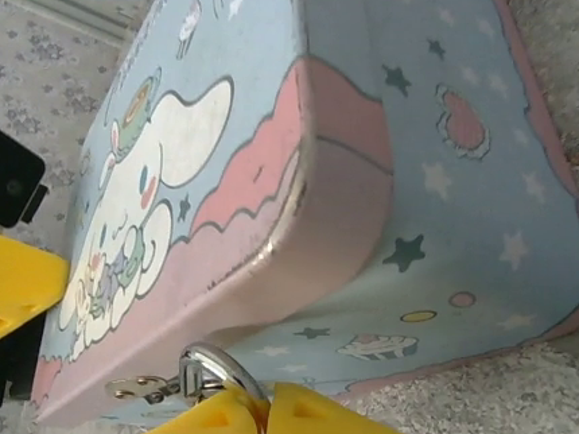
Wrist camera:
Query: Can you see whether the spot at pixel (482, 398) or the spot at pixel (368, 26) is farther from the camera?
Result: The spot at pixel (482, 398).
Query: Can you see whether the spot at pixel (276, 28) or the spot at pixel (53, 376) is farther from the camera?
Result: The spot at pixel (53, 376).
Query: Can you see whether the spot at pixel (560, 134) or the spot at pixel (187, 266) is farther from the camera?
Result: The spot at pixel (560, 134).
Query: How far back from the lens is the spot at pixel (156, 35)?
Result: 161 mm.
Query: Please give distance of the spot at pixel (187, 266) from the spot at pixel (53, 376).
Result: 100 mm.
Query: Kindly provide the distance between the spot at pixel (560, 134) and the spot at pixel (276, 28).
Result: 76 mm.
Query: Kindly provide the distance between the spot at pixel (482, 398) and the spot at pixel (156, 35).
Result: 135 mm.
